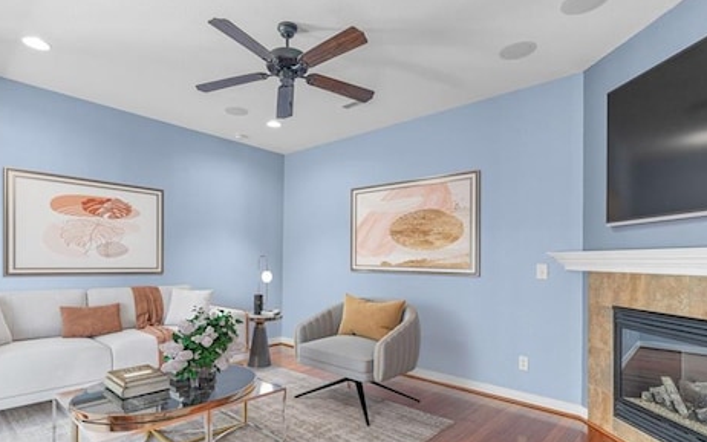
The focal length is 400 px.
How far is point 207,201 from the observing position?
4690mm

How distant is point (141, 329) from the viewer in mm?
3456

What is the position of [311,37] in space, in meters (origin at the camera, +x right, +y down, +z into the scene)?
(-0.29, -1.20, 2.74)

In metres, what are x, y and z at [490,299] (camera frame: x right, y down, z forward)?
(1.22, 0.72, 3.67)

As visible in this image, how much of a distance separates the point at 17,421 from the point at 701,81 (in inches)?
188

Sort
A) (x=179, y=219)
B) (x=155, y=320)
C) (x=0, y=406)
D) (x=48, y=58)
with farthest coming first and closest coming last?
(x=179, y=219) → (x=155, y=320) → (x=48, y=58) → (x=0, y=406)

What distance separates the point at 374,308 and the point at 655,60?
8.42ft

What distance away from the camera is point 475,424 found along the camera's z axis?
9.54ft

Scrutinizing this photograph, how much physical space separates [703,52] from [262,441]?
3.36 m

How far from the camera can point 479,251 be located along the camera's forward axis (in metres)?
3.76

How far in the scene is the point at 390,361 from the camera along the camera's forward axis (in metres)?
2.97

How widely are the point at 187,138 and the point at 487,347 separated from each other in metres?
3.85

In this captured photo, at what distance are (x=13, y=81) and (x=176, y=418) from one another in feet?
10.8

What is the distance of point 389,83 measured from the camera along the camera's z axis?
348 cm

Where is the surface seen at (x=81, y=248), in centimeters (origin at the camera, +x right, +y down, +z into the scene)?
(-255, 26, 355)

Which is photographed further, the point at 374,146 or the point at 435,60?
the point at 374,146

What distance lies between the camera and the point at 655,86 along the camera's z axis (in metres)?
2.68

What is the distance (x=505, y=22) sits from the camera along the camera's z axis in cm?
266

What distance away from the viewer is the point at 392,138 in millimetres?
4515

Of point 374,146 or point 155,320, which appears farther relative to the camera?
point 374,146

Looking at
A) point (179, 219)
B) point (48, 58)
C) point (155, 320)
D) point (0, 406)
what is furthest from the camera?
point (179, 219)

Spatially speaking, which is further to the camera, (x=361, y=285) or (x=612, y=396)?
(x=361, y=285)

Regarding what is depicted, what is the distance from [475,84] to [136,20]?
2.60 m
